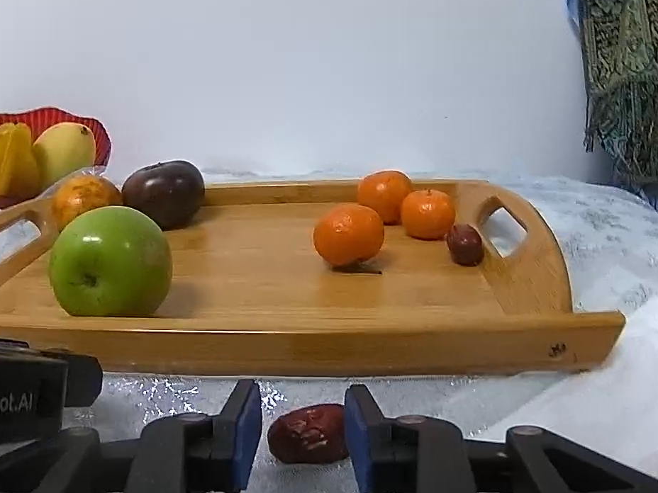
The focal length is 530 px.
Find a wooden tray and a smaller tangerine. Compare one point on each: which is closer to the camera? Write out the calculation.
Wooden tray: at (254, 304), depth ≈ 27.0 cm
Smaller tangerine: at (427, 211), depth ≈ 33.8 cm
Comparison: 27.0 < 33.8
Closer: wooden tray
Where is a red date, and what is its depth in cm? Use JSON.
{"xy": [305, 435], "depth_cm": 15.5}
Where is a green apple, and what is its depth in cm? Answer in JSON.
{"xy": [108, 263], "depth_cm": 22.2}
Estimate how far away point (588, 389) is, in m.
0.192
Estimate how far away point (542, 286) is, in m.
0.232
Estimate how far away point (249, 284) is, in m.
0.294
